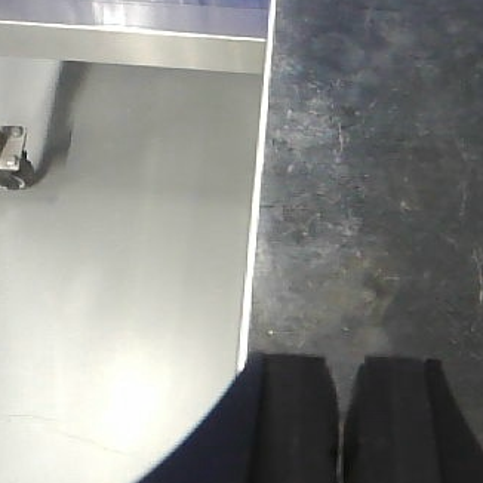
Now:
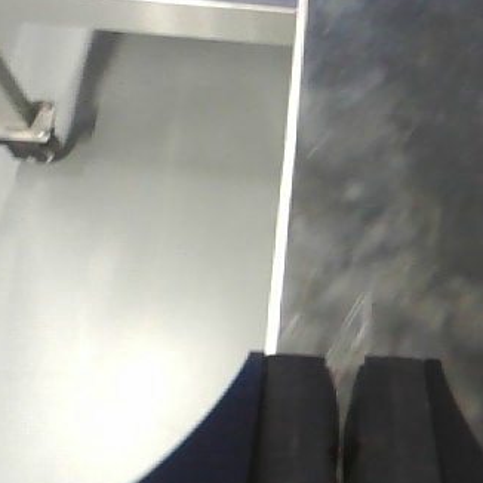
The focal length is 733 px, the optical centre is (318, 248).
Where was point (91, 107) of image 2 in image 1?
[63, 132]
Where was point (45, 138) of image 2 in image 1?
[15, 165]
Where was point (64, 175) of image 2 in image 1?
[37, 202]
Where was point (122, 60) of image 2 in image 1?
[94, 84]
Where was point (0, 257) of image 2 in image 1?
out of view
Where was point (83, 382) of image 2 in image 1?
[62, 422]
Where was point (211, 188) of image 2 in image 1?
[191, 212]
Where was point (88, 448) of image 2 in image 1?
out of view
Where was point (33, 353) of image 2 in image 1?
[8, 392]
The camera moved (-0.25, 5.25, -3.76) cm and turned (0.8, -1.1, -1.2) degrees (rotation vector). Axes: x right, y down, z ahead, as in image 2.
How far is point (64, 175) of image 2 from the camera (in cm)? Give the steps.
In image 1: (37, 202)
Lens distortion: small
With the camera's turn undone = (37, 202) rotated by (-0.8, 1.1, 1.2) degrees = (54, 207)
Disparity in y = 207 - 175 = 32 px
Pixels from centre = 207 - 248 = -41 px
Depth = (focal length · move down - pixels from centre · move ahead) / disparity = (733 · 5.25 - (-41) · (-3.76)) / 32 = (3848.25 - 154.16) / 32 = 3694.09 / 32 = 115.4 cm
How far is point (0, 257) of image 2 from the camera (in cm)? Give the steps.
In image 1: out of view, so can't triangulate
Estimated depth ≈ 111.8 cm
